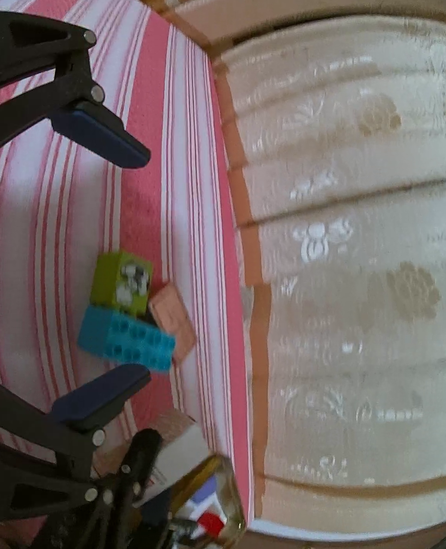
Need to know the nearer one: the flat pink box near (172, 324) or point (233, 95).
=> the flat pink box near (172, 324)
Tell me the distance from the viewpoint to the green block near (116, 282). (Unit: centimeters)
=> 14.7 cm
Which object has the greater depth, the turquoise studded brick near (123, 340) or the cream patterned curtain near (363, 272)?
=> the cream patterned curtain
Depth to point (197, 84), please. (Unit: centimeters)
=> 29.8 cm
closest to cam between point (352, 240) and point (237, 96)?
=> point (352, 240)
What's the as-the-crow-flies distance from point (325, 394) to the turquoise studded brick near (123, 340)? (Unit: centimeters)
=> 32.1 cm
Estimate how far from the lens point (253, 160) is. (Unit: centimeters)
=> 33.9 cm
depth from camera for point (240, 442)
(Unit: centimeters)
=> 34.4 cm
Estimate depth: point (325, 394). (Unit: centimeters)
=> 31.3 cm
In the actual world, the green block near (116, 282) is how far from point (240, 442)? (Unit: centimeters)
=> 37.0 cm
